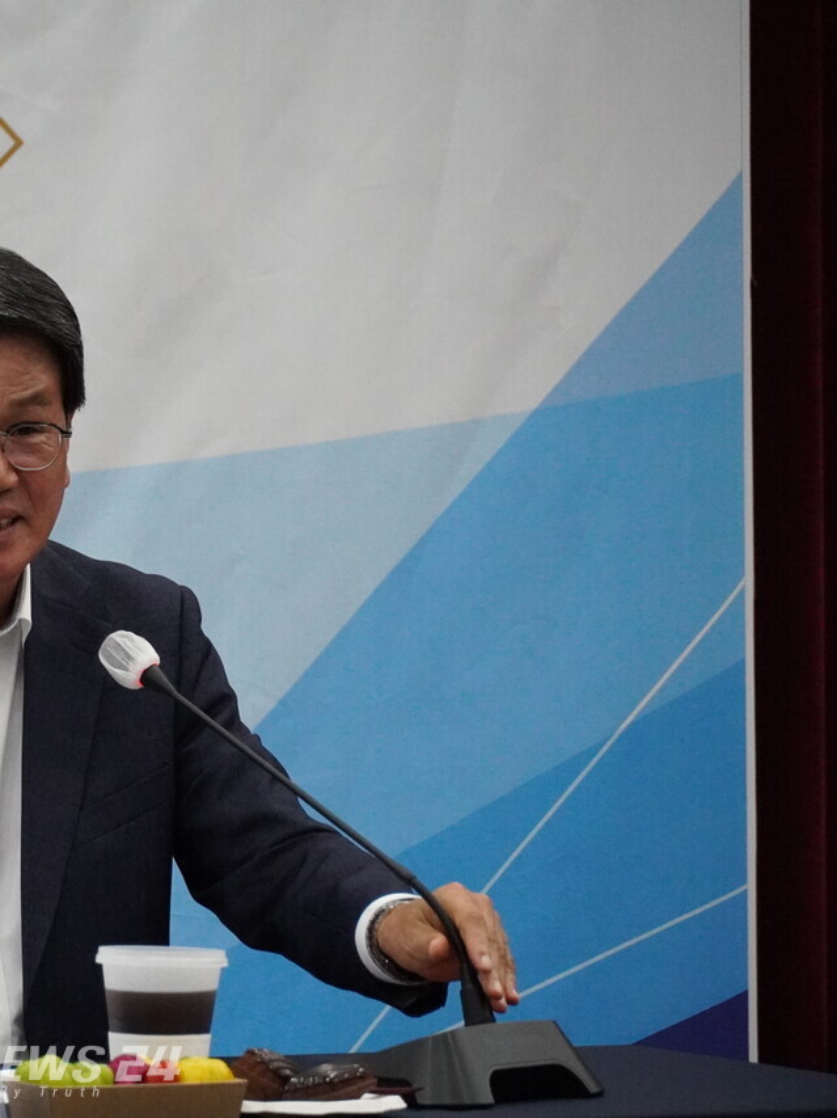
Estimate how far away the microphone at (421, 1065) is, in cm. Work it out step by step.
Edges: (103, 640), (534, 1100)
True size across the line of sight ~ 45.3 cm
Apparent size = sqrt((534 - 103)**2 + (1100 - 640)**2) = 630 px
Focal length ~ 9390 px
Depth = focal length * true size / apparent size = 9390 * 45.3 / 630 = 675.2 cm
